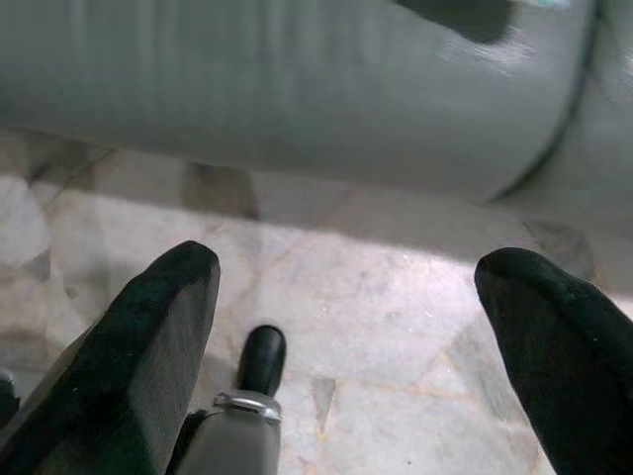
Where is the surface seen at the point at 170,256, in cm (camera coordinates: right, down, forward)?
(-3.3, 0.5, 9.0)

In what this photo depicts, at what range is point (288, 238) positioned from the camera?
66.5cm

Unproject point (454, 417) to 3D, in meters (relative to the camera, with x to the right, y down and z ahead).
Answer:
(0.218, 0.290, 0.642)

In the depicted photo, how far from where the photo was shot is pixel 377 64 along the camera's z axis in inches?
8.55

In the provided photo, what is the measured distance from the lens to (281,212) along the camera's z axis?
0.669m

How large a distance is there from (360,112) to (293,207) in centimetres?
43.9

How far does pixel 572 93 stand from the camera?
0.216 metres

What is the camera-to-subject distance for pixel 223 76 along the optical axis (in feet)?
0.785

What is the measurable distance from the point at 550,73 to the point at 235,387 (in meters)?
0.595

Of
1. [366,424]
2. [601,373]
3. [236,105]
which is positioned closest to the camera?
[601,373]

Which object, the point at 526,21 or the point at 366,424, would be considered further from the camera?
the point at 366,424

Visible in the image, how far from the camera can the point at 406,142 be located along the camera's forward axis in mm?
245

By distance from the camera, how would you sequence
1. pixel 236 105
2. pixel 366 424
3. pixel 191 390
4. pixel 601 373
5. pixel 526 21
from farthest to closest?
pixel 366 424, pixel 236 105, pixel 526 21, pixel 191 390, pixel 601 373

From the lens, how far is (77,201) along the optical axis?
2.204ft

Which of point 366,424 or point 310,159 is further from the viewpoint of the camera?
point 366,424

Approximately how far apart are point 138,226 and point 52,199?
15.5 centimetres

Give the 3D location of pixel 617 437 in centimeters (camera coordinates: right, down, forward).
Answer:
(4.5, 3.0, 6.0)

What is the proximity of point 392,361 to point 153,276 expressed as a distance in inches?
24.30

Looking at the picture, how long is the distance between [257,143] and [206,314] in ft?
0.647

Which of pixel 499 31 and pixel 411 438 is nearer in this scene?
pixel 499 31

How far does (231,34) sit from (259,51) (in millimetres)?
18

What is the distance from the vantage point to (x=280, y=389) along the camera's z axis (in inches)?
25.39

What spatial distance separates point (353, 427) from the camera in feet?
2.086
